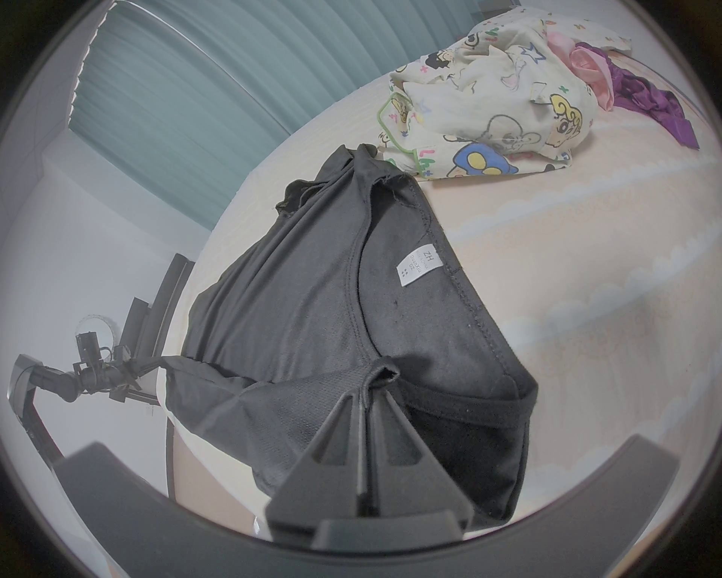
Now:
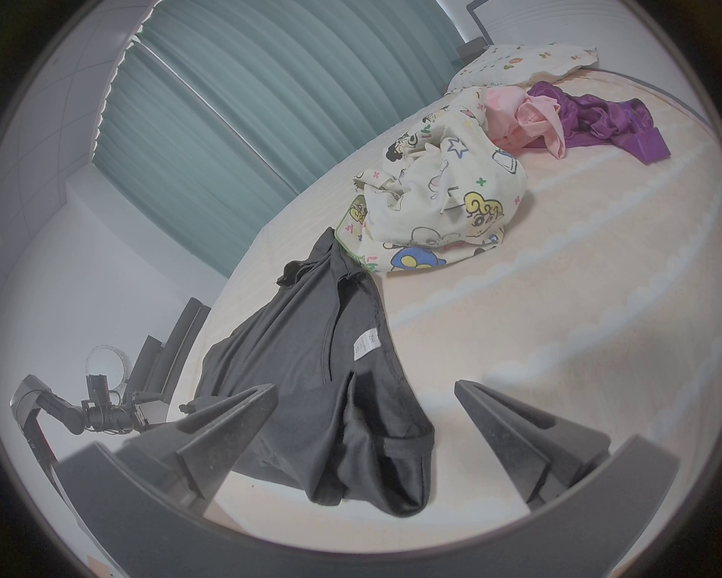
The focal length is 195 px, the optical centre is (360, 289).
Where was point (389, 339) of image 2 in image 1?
[452, 257]
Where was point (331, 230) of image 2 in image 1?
[343, 148]
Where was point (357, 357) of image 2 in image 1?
[405, 282]
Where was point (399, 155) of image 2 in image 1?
[444, 62]
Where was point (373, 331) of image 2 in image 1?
[429, 247]
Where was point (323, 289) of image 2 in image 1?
[342, 207]
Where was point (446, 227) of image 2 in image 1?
[531, 123]
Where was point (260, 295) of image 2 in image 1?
[252, 232]
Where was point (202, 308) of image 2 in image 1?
[187, 263]
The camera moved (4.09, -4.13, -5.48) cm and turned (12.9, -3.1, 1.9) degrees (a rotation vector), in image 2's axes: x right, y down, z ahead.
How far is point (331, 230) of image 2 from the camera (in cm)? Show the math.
In image 1: (343, 148)
Lens distortion: too large to triangulate
Depth ≈ 35.3 cm
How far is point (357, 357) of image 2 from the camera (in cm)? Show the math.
In image 1: (405, 282)
Lens distortion: small
With the camera's turn undone = (405, 282) rotated by (-12.9, 3.1, -1.9) degrees = (418, 325)
Disparity in x = 418 - 357 = 61 px
Pixels from centre = 418 - 360 = 58 px
Depth = (focal length × move right - pixels from centre × move ahead) / disparity = (195 × 4.09 - 58 × (-5.48)) / 61 = (797.55 - (-317.84)) / 61 = 1115.39 / 61 = 18.3 cm
